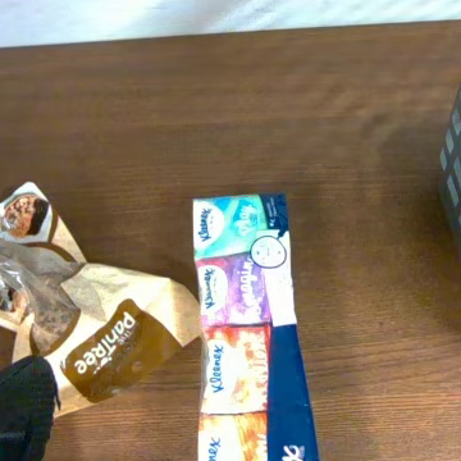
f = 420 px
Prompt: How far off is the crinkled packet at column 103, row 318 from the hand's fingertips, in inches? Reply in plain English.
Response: Measured at the fingertips, my distance to the crinkled packet at column 103, row 318 is 9.4 in.

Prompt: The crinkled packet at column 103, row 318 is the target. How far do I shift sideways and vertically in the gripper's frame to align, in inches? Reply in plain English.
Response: Aligning the claw with the crinkled packet at column 103, row 318 in gripper coordinates takes 4.9 in to the left and 4.5 in down.

